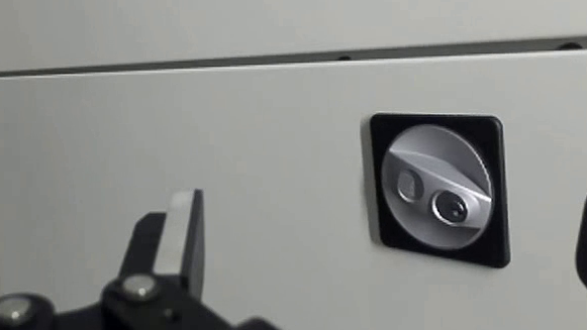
Q: Say the depth of the spot at (549, 307). (in millimetres) A rough figure will do. Return JSON.
A: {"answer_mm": 399}
Q: Which one is less deep in the scene, the spot at (377, 66) or the spot at (152, 129)? Return JSON.
A: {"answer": "spot at (377, 66)"}
Q: depth from camera for the spot at (74, 14)
(in millimetres) A rough figure will do. Return JSON.
A: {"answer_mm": 659}
Q: From the camera, how far is the spot at (133, 156)? (in millimetres) A rough figure will do. Return JSON.
A: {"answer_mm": 629}
Q: In this photo, does the spot at (43, 88) lie less than 1100 mm from the point the shot was taken from? Return JSON.
A: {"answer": true}
Q: please estimate depth for the spot at (81, 207)
(in millimetres) A rough figure will do. Return JSON.
A: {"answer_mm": 720}
